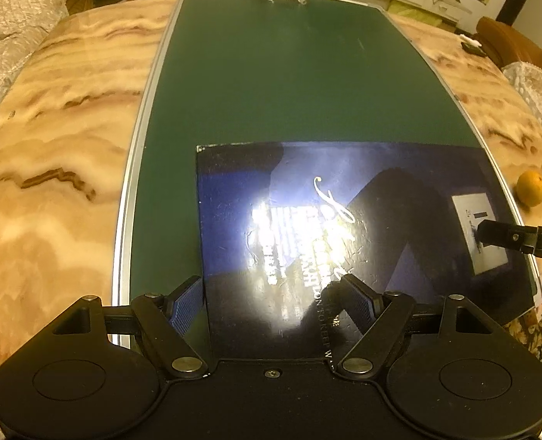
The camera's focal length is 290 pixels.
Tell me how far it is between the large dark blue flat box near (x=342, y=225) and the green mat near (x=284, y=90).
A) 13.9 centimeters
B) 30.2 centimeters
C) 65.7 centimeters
B)
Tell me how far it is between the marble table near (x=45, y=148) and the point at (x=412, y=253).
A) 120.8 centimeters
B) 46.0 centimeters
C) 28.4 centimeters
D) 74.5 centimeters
B)
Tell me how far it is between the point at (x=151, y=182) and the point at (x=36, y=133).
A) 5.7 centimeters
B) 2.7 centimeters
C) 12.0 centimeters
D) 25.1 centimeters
D)
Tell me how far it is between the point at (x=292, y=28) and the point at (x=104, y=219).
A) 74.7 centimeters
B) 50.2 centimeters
B)
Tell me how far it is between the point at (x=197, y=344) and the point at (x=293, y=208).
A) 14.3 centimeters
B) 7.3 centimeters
A)
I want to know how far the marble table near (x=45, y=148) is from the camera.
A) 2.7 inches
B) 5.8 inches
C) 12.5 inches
C)
